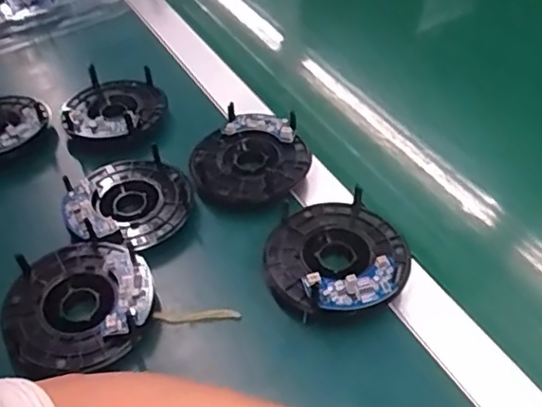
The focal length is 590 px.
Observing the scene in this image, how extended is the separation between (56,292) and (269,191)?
18.0cm

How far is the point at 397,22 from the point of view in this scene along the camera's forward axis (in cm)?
110.1

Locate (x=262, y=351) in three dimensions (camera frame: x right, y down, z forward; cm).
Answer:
(-0.6, 10.3, 41.3)

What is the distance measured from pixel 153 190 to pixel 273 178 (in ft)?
0.328

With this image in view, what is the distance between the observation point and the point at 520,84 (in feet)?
3.872

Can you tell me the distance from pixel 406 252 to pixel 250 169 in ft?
0.494

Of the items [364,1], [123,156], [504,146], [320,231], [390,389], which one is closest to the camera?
[390,389]

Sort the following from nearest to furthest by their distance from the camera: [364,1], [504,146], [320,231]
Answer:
1. [320,231]
2. [364,1]
3. [504,146]

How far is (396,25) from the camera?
1113 mm

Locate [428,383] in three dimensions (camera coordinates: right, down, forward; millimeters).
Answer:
(99, 113, 375)

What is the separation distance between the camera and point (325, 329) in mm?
414

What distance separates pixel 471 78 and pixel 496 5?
0.204 meters

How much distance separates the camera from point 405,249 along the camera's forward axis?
1.436 feet

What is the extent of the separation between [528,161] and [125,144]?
3.574 ft

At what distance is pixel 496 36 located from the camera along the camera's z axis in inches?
43.41

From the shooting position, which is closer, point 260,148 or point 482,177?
point 260,148

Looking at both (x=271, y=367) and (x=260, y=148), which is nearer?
(x=271, y=367)

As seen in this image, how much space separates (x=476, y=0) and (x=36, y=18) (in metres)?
0.710

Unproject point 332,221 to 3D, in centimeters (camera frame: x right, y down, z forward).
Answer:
(4.6, 1.4, 45.3)

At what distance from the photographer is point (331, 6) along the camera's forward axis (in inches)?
46.87

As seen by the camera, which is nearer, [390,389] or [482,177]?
[390,389]

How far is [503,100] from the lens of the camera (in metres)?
1.241

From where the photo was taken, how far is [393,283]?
40.5 centimetres
